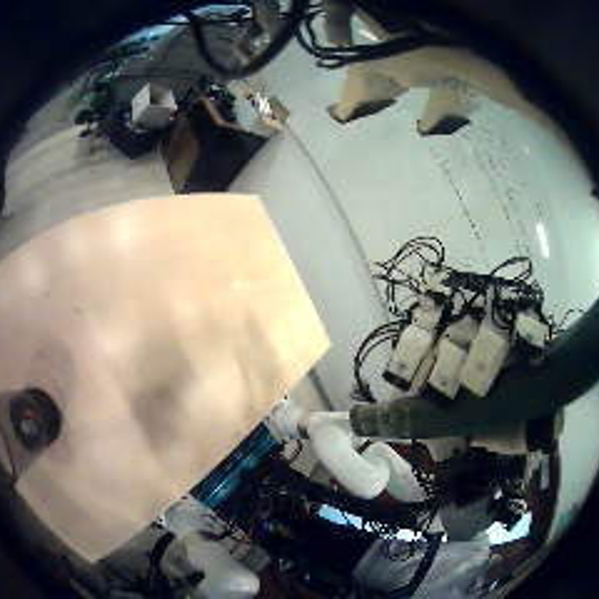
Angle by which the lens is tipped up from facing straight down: 51 deg
